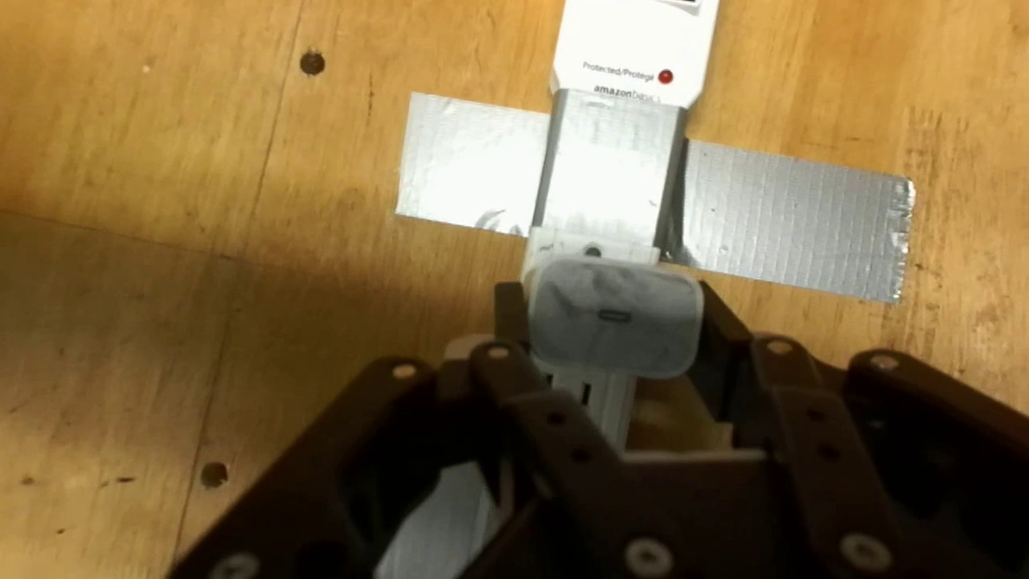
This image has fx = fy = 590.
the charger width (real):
1 inch
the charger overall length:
2 inches
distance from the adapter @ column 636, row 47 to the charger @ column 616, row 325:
4 inches
